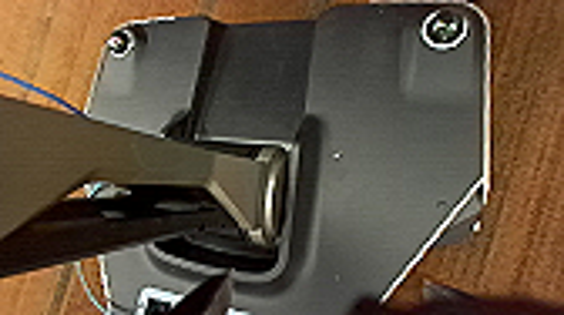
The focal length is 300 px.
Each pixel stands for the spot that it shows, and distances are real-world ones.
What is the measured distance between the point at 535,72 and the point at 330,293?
594 mm

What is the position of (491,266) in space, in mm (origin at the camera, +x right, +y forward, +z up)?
(406, 584, -211)

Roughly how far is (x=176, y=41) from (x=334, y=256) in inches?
17.27

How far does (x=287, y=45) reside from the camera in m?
0.507

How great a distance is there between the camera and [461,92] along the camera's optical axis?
0.377 m

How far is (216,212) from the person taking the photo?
0.928ft

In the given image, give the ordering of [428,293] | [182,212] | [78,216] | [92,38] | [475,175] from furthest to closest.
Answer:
1. [92,38]
2. [475,175]
3. [182,212]
4. [78,216]
5. [428,293]

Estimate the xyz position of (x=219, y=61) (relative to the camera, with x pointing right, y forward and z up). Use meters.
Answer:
(-0.108, 0.533, 0.169)

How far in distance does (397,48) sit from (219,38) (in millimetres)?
303

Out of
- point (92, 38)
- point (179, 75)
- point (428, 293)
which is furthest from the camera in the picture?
point (92, 38)

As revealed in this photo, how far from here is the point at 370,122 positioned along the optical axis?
399 mm

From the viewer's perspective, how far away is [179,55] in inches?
20.52

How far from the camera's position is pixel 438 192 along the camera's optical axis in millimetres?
358

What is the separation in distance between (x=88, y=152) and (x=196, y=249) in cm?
32.4

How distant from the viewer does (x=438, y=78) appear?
388 millimetres

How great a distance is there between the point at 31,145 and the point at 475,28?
0.466 metres

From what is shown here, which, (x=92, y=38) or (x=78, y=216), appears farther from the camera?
(x=92, y=38)

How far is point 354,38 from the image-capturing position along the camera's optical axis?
431mm

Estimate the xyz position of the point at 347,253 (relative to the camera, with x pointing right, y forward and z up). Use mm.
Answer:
(80, 367, -116)

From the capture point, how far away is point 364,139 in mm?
396

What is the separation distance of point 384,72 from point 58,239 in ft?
1.286

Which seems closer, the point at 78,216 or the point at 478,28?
the point at 78,216

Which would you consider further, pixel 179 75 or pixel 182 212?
pixel 179 75
